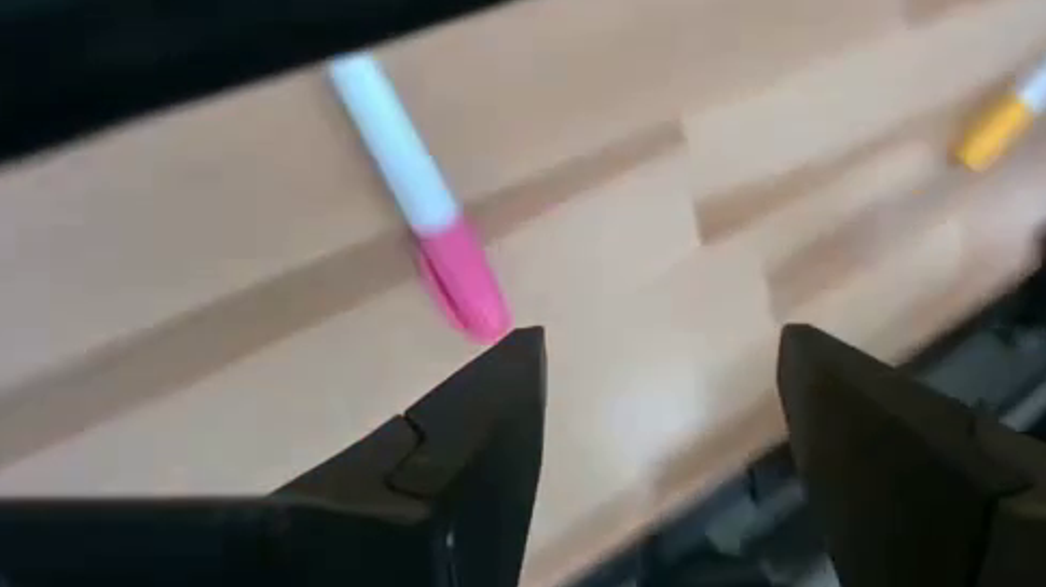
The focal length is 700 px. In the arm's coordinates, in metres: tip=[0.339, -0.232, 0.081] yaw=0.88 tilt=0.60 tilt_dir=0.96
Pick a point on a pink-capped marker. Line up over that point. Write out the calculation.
Pink-capped marker: pixel (419, 201)
Spot straight below the gripper: (467, 237)
Error right in the picture: about -0.012 m
Error up in the picture: about 0.011 m
Picture right, in the arm's axes = (cos(yaw), sin(yaw)) = (cos(0.88), sin(0.88)) = (0.637, 0.771)
Picture up, in the arm's axes = (-sin(yaw), cos(yaw)) = (-0.771, 0.637)
Move = error right * picture right + error up * picture up = -0.012 * (0.637, 0.771) + 0.011 * (-0.771, 0.637) = (-0.016, -0.002) m
Goal = tip + move = (0.339, -0.232) + (-0.016, -0.002) = (0.323, -0.234) m
Length of the move = sqrt((-0.016)^2 + (-0.002)^2) = 0.016 m
Lined up before the move (within 0.02 m)? 0.016 < 0.02, so yes
